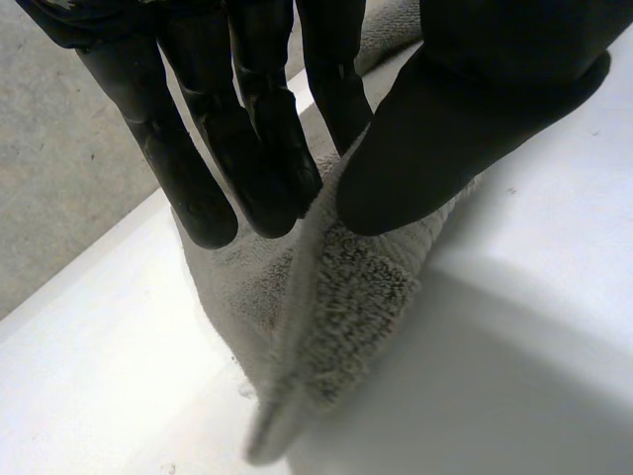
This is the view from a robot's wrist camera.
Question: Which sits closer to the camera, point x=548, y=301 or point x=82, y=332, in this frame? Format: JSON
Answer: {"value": "point x=548, y=301"}

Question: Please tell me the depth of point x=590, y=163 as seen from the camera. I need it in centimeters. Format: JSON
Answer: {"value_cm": 15.1}

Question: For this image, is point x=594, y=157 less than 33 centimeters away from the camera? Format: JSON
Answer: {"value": true}

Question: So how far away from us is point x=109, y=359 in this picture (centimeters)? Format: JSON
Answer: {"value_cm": 26.1}

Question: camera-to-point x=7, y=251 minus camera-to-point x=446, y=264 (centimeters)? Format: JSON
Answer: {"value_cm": 42.4}

